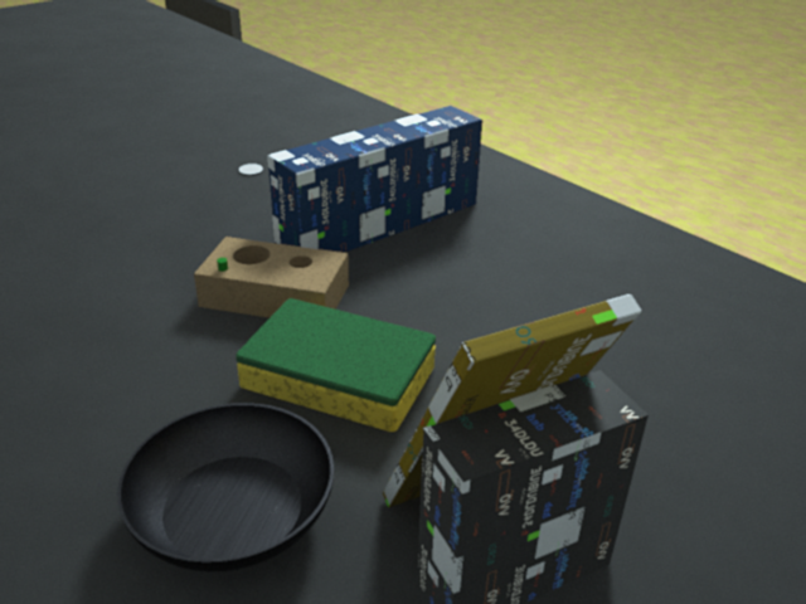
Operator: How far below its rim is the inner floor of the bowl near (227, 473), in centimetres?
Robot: 2.3 centimetres
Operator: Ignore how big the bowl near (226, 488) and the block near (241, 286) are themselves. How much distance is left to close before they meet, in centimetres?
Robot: 11.0 centimetres
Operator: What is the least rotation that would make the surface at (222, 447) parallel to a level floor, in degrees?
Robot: 40 deg
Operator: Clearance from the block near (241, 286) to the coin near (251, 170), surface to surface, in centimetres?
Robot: 15.7 centimetres
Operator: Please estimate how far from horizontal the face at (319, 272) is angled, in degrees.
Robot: 0 deg
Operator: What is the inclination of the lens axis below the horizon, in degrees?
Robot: 34 deg
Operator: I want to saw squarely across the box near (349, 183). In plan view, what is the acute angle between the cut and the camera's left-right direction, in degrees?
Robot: 51 deg
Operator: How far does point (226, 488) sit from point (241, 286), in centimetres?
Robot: 16.1 centimetres
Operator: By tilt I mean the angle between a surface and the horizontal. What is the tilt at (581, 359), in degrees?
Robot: 65 deg
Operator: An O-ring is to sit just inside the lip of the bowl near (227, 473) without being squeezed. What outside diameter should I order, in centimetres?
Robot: 9.8 centimetres
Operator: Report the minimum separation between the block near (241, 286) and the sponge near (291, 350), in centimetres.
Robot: 0.9 centimetres
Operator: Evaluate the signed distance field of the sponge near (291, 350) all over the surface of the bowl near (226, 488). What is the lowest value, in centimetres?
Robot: 3.1 centimetres
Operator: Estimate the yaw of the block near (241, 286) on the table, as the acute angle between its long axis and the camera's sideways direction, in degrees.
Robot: 13 deg
